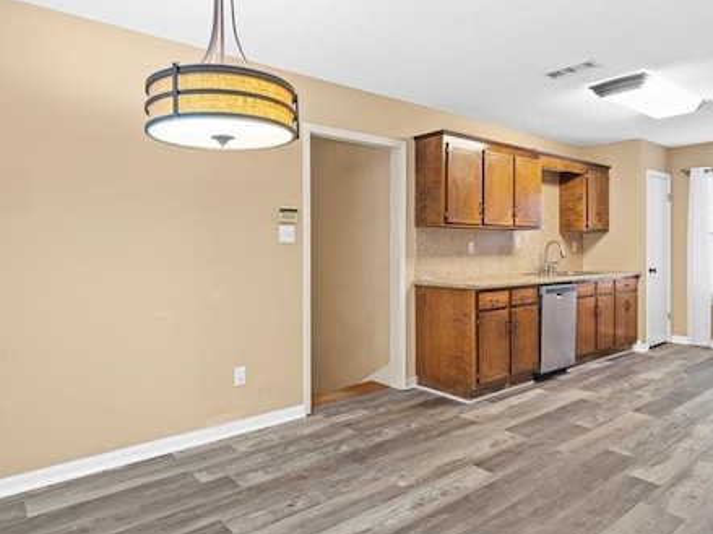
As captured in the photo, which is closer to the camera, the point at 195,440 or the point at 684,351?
the point at 195,440

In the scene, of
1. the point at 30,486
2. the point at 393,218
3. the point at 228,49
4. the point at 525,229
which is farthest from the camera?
the point at 525,229

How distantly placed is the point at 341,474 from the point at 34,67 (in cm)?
280

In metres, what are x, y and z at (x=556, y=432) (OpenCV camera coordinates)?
(1.35, 1.13, 3.42)

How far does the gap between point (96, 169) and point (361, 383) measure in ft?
9.89

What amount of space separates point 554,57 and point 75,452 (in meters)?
3.93

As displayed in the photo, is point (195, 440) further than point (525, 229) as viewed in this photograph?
No

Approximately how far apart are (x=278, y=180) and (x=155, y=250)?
1.02 m

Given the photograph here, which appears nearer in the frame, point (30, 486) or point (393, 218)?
point (30, 486)

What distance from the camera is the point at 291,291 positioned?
3624 mm

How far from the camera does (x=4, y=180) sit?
245 centimetres

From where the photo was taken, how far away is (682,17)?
9.21 feet

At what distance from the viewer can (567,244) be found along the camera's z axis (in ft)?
20.9

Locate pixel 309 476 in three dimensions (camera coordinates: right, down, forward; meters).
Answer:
(-0.27, 1.17, 2.75)

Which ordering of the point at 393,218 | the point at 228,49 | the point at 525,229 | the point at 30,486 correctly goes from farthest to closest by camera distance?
the point at 525,229 → the point at 393,218 → the point at 228,49 → the point at 30,486

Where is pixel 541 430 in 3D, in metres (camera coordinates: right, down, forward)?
(1.27, 1.13, 3.45)

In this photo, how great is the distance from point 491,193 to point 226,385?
2973 mm

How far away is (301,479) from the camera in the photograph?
8.90 ft

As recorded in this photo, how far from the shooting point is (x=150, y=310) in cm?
295

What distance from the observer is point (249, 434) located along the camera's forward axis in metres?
3.34

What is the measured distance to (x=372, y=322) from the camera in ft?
15.4

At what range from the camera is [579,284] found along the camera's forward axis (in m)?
5.09

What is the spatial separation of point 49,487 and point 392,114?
3.62m
